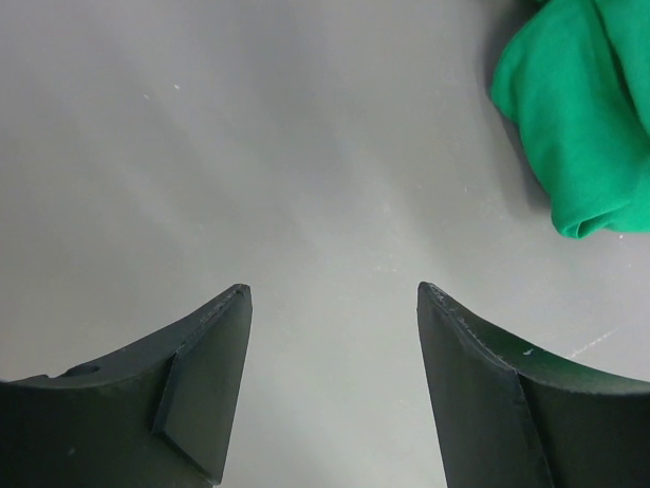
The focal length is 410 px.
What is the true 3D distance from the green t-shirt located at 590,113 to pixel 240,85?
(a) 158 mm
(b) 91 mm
(a)

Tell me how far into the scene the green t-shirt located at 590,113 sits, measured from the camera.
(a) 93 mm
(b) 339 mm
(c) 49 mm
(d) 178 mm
(d)

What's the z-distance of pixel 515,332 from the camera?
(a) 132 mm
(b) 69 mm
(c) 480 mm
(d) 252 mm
(d)

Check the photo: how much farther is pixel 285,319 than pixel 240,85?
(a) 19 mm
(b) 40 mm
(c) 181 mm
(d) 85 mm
(b)

